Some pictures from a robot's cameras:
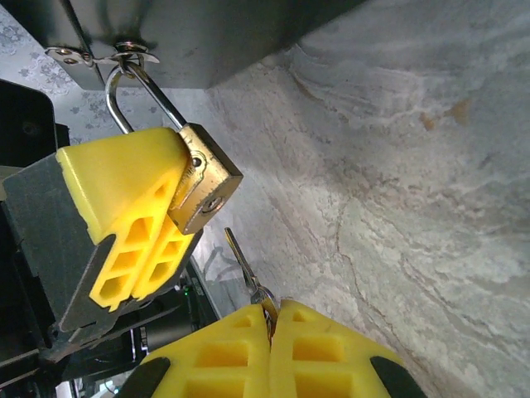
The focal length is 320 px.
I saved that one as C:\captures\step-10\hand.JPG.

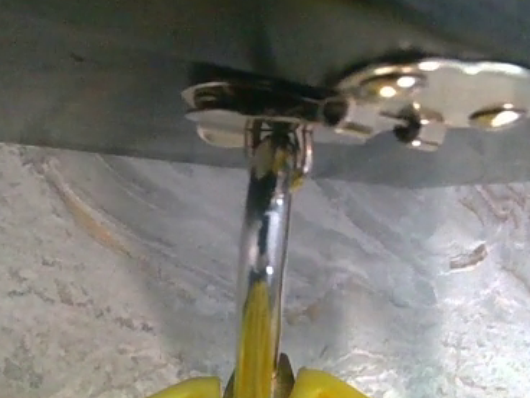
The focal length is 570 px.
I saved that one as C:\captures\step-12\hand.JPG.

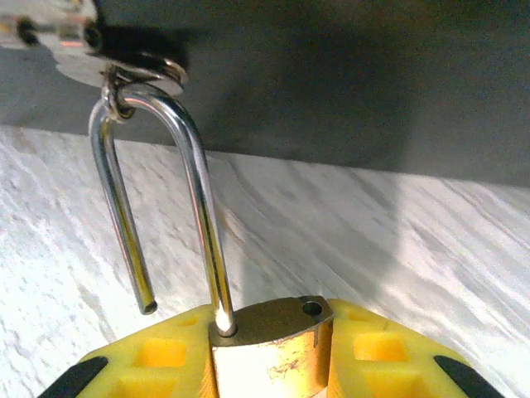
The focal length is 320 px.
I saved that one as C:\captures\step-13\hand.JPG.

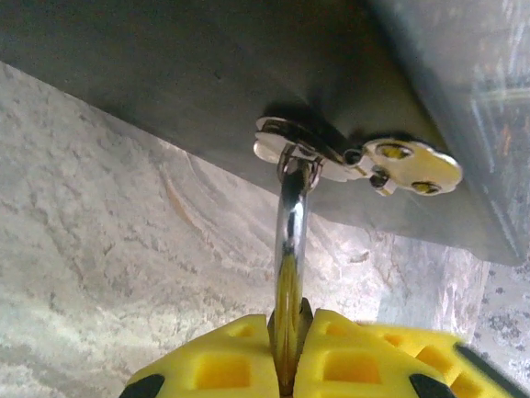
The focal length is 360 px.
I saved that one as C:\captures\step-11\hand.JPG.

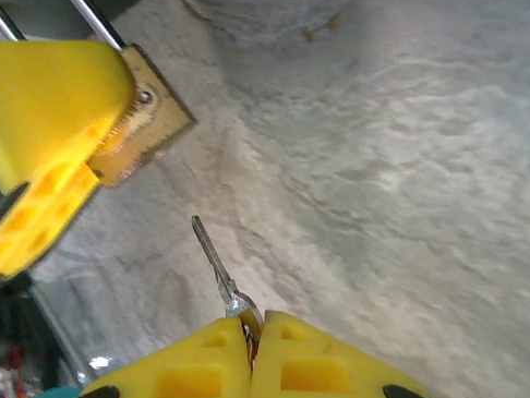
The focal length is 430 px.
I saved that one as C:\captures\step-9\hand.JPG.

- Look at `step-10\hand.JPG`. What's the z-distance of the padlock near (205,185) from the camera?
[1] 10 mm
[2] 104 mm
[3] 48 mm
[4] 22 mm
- [2]
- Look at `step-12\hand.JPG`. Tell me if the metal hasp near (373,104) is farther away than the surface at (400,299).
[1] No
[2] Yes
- [1]
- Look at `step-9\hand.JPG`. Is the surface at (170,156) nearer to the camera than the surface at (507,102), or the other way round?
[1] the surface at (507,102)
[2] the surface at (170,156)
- [1]
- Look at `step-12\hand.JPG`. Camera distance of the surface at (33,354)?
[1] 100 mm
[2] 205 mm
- [1]
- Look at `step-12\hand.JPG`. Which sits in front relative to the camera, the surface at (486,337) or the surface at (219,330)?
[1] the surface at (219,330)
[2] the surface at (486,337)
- [1]
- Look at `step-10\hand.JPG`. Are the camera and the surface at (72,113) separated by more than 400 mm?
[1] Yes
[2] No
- [1]
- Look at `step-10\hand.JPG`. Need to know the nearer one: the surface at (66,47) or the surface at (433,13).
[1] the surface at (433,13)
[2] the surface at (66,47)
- [1]
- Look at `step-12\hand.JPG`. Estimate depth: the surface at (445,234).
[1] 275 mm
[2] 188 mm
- [2]
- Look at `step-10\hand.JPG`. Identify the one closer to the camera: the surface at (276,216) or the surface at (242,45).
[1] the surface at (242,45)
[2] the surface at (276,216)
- [1]
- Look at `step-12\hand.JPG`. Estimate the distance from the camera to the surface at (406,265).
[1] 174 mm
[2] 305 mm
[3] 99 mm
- [1]
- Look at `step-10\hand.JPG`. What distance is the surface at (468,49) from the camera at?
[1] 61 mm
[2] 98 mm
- [1]
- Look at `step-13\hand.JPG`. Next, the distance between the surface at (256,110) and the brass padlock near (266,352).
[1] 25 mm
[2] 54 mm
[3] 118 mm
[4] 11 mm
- [2]
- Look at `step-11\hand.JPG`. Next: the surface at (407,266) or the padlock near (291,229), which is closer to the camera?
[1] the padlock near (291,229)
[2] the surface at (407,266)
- [1]
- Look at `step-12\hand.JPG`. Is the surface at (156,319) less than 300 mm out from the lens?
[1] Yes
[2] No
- [1]
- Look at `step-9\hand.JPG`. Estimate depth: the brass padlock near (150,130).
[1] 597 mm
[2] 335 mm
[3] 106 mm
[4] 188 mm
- [3]
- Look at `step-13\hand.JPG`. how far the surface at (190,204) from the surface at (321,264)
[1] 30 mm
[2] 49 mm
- [2]
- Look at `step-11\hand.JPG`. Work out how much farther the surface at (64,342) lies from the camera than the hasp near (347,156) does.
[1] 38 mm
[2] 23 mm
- [2]
